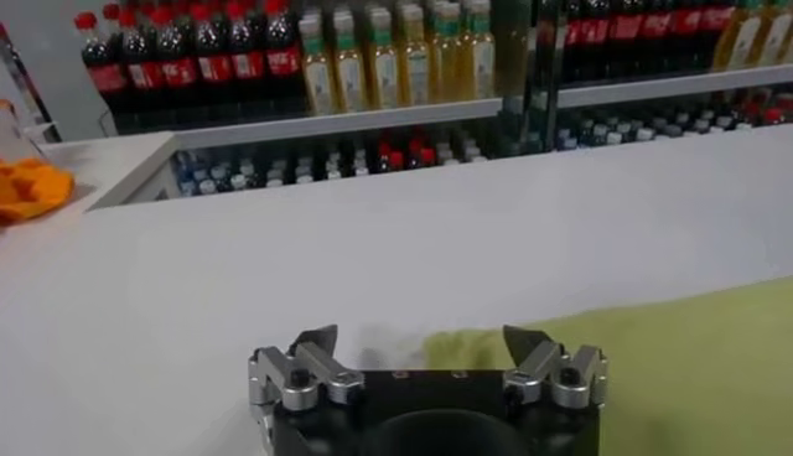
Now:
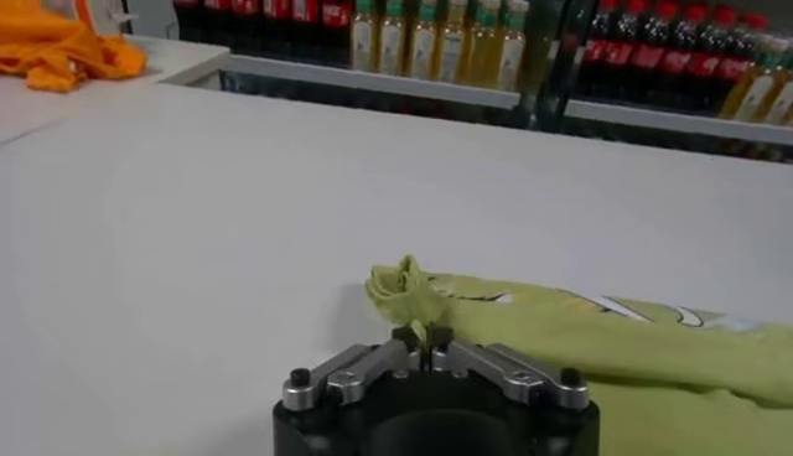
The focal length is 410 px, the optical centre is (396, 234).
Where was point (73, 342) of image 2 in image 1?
out of view
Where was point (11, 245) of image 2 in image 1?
out of view
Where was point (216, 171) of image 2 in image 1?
[194, 347]
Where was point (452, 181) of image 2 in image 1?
[513, 263]
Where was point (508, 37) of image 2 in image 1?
[476, 41]
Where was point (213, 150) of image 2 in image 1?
[183, 305]
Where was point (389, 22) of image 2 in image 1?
[344, 56]
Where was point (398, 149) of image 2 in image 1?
[422, 229]
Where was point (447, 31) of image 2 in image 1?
[410, 50]
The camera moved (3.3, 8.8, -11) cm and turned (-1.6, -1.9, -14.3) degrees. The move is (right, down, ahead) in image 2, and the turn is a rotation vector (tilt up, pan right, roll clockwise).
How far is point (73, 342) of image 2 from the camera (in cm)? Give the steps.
Same point in image 1: out of view, so can't triangulate
Estimated depth ≈ 20.7 cm
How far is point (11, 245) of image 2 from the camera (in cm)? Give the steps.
Same point in image 1: out of view, so can't triangulate
Estimated depth ≈ 25.9 cm
